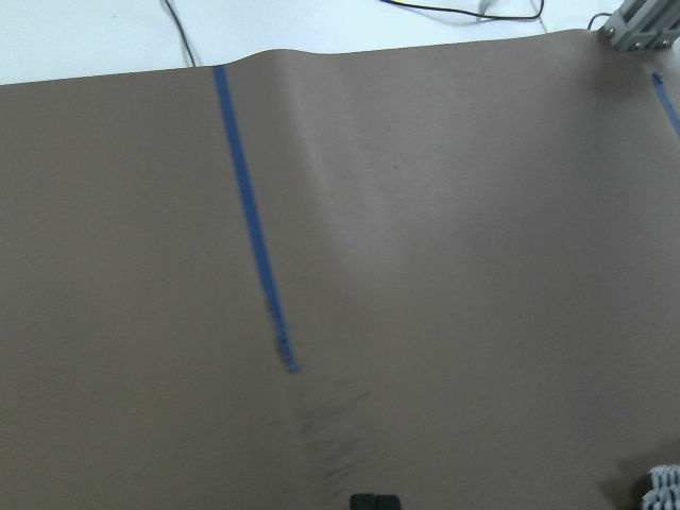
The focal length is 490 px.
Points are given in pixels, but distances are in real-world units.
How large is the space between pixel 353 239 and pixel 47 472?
243 mm

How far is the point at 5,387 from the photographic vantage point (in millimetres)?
302

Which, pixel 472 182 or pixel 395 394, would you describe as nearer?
pixel 395 394

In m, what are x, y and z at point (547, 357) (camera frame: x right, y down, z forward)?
(0.149, 0.072, 0.356)

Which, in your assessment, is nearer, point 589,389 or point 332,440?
point 332,440

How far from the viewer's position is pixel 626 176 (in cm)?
42.3

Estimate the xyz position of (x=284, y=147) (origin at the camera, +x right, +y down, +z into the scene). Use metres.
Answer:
(-0.044, -0.087, 0.386)

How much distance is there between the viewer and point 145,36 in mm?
532

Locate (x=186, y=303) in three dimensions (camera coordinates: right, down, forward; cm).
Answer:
(-10.4, 3.1, 33.5)

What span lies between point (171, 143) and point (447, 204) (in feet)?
0.713

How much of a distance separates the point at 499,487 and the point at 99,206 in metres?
0.332

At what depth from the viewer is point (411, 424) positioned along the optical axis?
0.328m

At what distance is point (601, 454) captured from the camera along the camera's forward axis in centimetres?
33.6

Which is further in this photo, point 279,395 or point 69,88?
point 69,88

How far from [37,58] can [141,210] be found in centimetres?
28.5

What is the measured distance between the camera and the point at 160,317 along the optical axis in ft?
1.080

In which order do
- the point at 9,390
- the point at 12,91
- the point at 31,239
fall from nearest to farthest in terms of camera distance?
the point at 9,390 → the point at 31,239 → the point at 12,91

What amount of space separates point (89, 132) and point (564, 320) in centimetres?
38.0

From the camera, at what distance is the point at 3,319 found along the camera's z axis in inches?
12.39

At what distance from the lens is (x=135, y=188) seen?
358mm

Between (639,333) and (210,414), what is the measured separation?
31.5 cm

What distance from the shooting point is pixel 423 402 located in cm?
33.4

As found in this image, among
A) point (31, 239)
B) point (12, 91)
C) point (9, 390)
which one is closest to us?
point (9, 390)
